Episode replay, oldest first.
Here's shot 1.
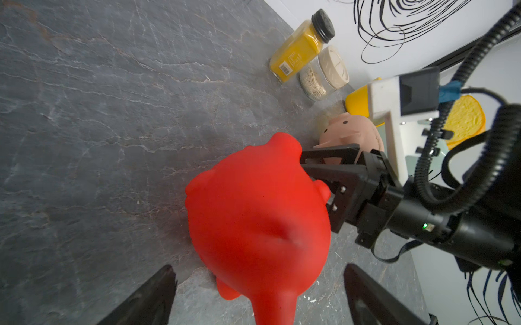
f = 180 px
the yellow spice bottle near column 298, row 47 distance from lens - 28.8 cm.
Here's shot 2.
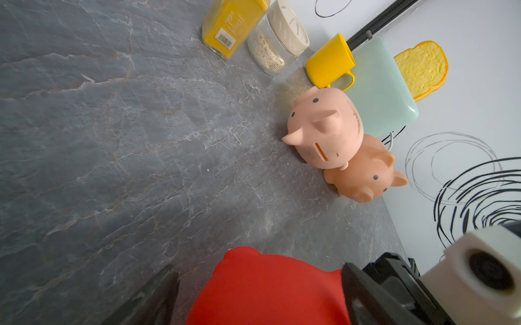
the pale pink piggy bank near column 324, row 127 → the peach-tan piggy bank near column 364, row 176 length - 12.1 cm.
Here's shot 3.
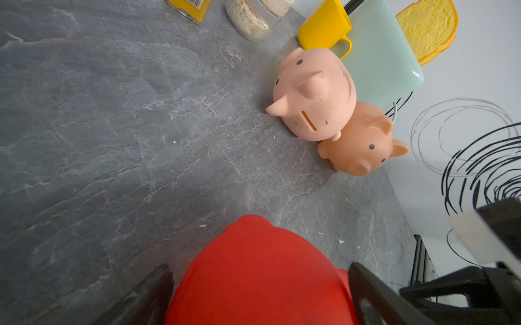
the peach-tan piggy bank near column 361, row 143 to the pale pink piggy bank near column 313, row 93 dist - 11.5 cm.
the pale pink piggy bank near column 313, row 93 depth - 20.7 cm.
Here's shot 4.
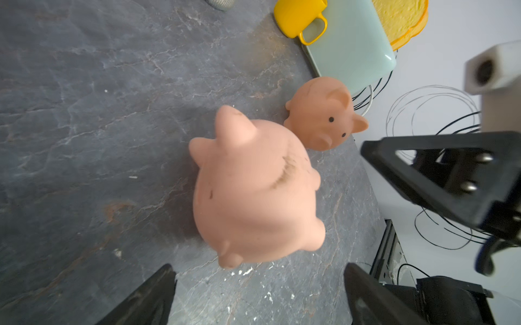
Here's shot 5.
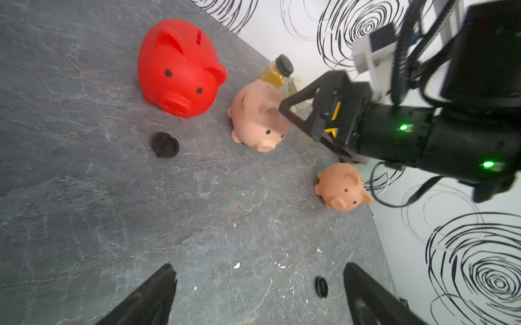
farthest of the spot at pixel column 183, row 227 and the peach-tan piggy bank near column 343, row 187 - The peach-tan piggy bank near column 343, row 187.
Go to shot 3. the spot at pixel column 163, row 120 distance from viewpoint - 15.9 cm.
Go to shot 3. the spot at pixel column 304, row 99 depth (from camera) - 21.9 cm.
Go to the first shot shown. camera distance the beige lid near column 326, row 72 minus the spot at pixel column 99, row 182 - 21.5 cm.
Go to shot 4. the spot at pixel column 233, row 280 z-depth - 18.1 cm.
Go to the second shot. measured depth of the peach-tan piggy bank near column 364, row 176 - 29.0 cm.
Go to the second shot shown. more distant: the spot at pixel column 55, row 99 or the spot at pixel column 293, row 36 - The spot at pixel column 293, row 36.
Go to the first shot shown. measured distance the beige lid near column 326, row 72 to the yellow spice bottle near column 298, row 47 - 9.2 cm.
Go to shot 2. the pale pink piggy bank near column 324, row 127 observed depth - 23.2 cm.
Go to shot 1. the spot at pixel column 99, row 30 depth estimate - 16.5 cm.
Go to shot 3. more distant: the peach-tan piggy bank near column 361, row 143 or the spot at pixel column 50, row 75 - The peach-tan piggy bank near column 361, row 143.
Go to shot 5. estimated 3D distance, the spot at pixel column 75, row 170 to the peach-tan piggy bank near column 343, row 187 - 45.2 cm.
